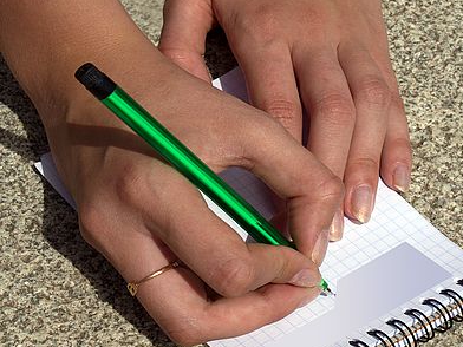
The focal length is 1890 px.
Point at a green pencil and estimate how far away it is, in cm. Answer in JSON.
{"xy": [181, 158], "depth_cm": 69.8}
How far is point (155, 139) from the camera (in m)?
0.695
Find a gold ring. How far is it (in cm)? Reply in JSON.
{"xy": [151, 275], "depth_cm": 71.5}
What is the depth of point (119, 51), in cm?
76.4
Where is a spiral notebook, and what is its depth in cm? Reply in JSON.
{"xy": [365, 302], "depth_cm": 74.0}
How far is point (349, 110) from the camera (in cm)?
79.1
